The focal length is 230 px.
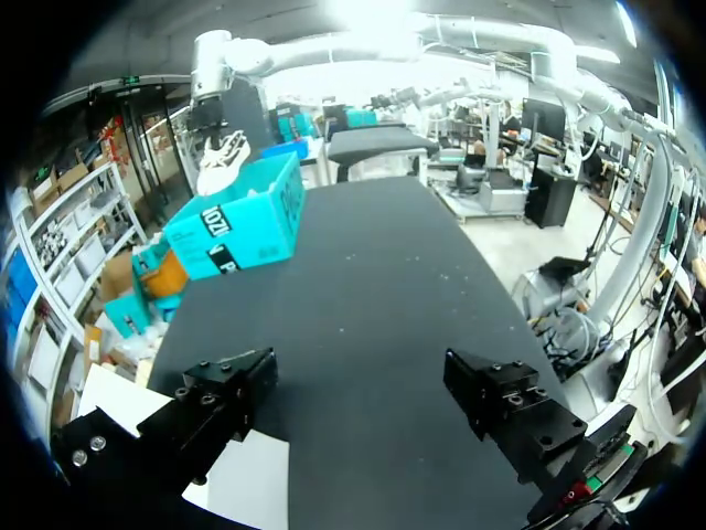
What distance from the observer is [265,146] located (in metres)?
1.505

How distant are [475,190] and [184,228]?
2470 millimetres

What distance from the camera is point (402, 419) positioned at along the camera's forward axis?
231 mm

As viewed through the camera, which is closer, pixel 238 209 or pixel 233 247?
pixel 238 209

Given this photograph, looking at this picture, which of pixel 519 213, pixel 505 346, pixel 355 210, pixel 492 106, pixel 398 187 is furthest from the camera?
pixel 519 213

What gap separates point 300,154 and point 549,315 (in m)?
1.697

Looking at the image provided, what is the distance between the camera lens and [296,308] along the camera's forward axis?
0.383 meters

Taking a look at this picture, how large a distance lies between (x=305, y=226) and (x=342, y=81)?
16.292ft

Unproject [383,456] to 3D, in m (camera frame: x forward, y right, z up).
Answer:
(0.198, 0.026, -0.205)

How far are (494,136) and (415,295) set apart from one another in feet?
7.171

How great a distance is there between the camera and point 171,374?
0.285 meters

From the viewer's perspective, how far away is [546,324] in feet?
2.605

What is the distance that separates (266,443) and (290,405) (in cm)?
6.3

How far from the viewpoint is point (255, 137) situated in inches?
56.99

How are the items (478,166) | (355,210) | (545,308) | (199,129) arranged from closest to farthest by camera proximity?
(199,129) → (355,210) → (545,308) → (478,166)

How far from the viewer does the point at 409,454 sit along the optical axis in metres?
0.196

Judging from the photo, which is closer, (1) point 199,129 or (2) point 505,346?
(2) point 505,346

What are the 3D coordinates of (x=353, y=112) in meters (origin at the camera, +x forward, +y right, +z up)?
(2.384, -0.075, 1.955)

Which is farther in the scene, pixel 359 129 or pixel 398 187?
pixel 359 129

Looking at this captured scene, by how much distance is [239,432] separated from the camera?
0.060m

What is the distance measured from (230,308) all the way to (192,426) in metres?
0.413

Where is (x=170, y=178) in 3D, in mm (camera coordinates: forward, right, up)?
(2653, -3103, 1528)

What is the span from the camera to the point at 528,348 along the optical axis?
26.3cm
